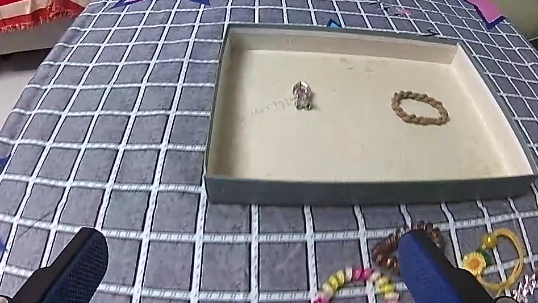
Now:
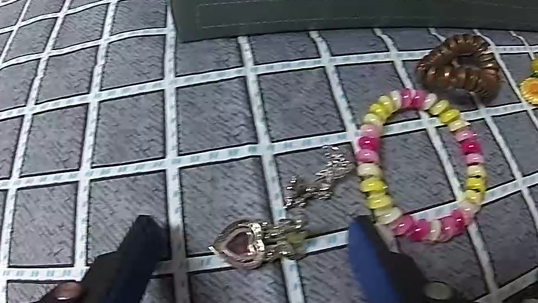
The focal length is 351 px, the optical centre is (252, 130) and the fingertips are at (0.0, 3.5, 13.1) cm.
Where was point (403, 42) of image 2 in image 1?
[372, 222]
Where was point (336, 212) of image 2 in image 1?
out of view
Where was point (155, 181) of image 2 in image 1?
out of view
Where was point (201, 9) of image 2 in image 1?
[226, 188]
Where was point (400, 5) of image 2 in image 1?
[376, 195]
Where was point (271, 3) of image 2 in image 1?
[277, 189]
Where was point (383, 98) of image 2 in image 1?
[339, 272]
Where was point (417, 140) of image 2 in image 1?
out of view
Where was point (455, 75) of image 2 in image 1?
[397, 262]
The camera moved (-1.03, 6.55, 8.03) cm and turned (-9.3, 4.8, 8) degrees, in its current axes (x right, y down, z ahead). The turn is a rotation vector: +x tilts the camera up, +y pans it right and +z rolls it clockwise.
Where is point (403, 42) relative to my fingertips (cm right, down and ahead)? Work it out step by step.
Same point in image 1: (372, 222)
Lens distortion: too large to triangulate
Estimated depth ≈ 18.2 cm
Right of the camera ≈ 8.5 cm
Down from the camera ≈ -5.0 cm
From the fingertips = (right, down, depth) - fingertips = (8.5, -5.0, 18.2) - (0.0, 3.5, 13.1) = (8.5, -8.5, 5.1) cm
Between the fingers? no
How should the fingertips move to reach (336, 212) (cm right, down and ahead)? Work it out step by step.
Same point in image 1: out of view, so can't triangulate
Estimated depth ≈ 12.8 cm
Right of the camera ≈ 3.2 cm
Down from the camera ≈ 3.1 cm
From the fingertips = (right, down, depth) - fingertips = (3.2, 3.1, 12.8) - (0.0, 3.5, 13.1) = (3.2, -0.4, -0.3) cm
Between the fingers? maybe
